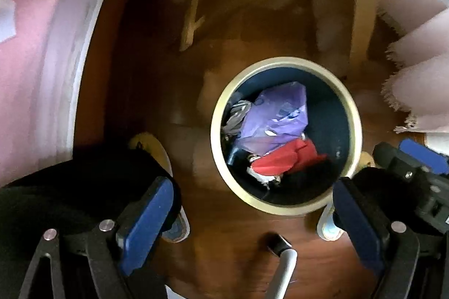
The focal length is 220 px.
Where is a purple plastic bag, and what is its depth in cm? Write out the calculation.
Position in the image: (276, 119)
Edge pixels: (257, 154), (297, 82)
Size in the image = √((297 - 257)² + (154 - 82)²) = 82 px
Actual size ≈ 14.7 cm
Depth = focal length × actual size / size in the image = 220 × 14.7 / 82 = 39.4 cm
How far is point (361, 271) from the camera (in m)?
0.555
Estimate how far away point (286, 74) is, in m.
0.373
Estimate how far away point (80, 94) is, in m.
0.263
